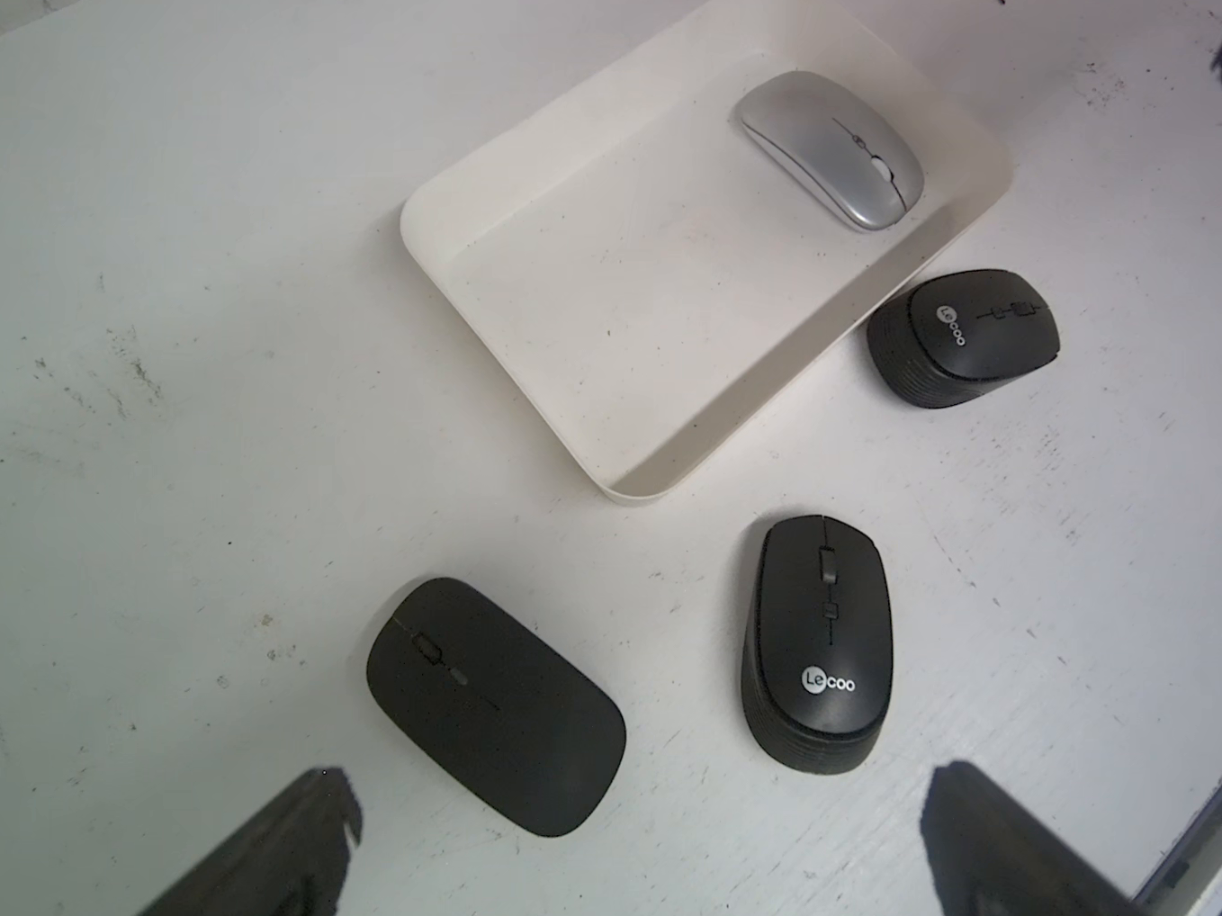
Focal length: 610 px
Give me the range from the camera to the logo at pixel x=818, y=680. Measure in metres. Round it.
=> 0.24
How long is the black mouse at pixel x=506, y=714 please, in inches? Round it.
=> 4
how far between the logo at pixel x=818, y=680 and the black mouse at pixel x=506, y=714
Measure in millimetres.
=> 123
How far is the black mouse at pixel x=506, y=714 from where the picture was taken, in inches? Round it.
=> 9
